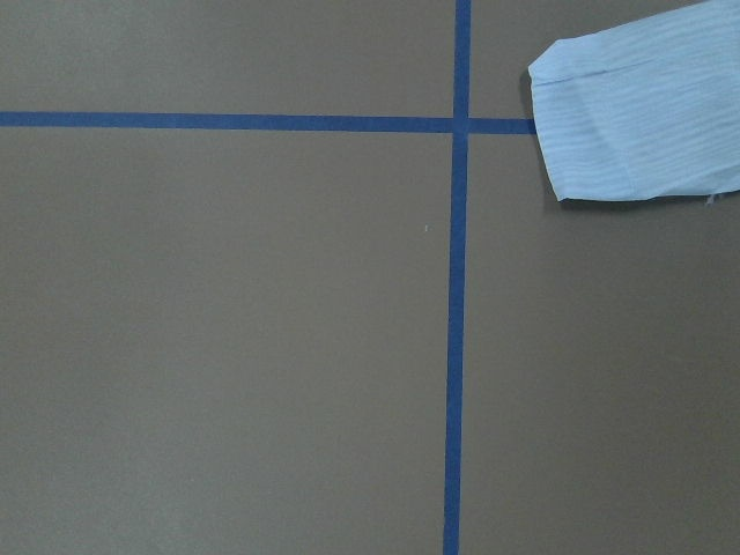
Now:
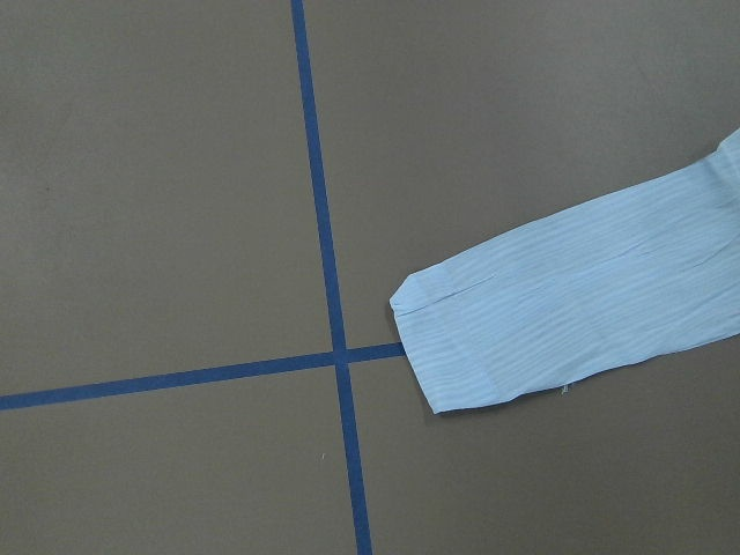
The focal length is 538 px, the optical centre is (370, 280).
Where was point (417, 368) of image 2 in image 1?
[547, 149]
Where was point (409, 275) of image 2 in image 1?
[557, 41]
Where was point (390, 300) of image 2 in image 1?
[529, 66]
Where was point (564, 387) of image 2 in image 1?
[710, 197]
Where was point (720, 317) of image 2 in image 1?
out of view
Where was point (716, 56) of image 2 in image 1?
out of view
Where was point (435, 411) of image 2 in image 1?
[559, 197]
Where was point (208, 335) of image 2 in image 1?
[316, 79]
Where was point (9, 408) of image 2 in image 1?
[98, 126]
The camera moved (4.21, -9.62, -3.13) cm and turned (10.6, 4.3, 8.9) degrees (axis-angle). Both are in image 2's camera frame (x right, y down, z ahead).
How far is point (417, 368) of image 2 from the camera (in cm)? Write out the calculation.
In image 1: (547, 149)
Lens distortion: small
With the camera's turn undone = (547, 149) rotated by (-10.6, -4.3, -8.9) degrees = (485, 231)
Parallax in y = 231 - 368 = -137 px
Pixels from centre = 231 - 280 = -49 px
Depth = (focal length × move down - pixels from centre × move ahead) / parallax = (538 × (-9.62) - (-49) × (-3.13)) / (-137) = (-5175.56 - 153.37) / (-137) = -5328.93 / (-137) = 38.9 cm
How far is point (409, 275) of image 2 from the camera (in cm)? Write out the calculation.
In image 1: (557, 41)
Lens distortion: small
With the camera's turn undone = (557, 41) rotated by (-10.6, -4.3, -8.9) degrees = (474, 135)
Parallax in y = 135 - 275 = -140 px
Pixels from centre = 135 - 280 = -145 px
Depth = (focal length × move down - pixels from centre × move ahead) / parallax = (538 × (-9.62) - (-145) × (-3.13)) / (-140) = (-5175.56 - 453.85) / (-140) = -5629.41 / (-140) = 40.2 cm
